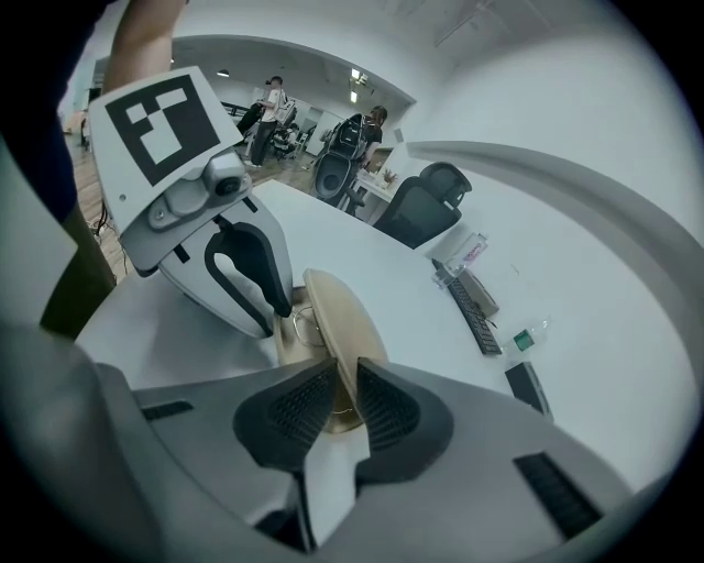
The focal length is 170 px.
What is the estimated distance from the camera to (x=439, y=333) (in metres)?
0.338

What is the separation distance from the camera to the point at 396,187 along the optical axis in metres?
2.002

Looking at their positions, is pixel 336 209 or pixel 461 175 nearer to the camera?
pixel 336 209

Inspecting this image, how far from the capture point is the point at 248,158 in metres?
2.375

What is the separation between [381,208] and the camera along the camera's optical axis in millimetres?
2289

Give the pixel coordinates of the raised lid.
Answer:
(340, 315)

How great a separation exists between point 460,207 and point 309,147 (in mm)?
5050

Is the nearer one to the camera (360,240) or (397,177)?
(360,240)

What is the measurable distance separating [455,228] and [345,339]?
3.734ft

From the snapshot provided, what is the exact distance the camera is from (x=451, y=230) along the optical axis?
983 millimetres

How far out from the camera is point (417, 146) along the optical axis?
5.538 ft

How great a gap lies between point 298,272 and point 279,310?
118 mm

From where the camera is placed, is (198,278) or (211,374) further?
(211,374)

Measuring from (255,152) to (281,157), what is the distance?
1.638 meters

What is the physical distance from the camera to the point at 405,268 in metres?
0.484

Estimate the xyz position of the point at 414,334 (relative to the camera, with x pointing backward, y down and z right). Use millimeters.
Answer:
(-294, 108, 121)

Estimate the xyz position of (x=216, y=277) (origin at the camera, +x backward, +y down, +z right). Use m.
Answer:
(-0.100, 0.000, -0.095)

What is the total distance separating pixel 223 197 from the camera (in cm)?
9.3
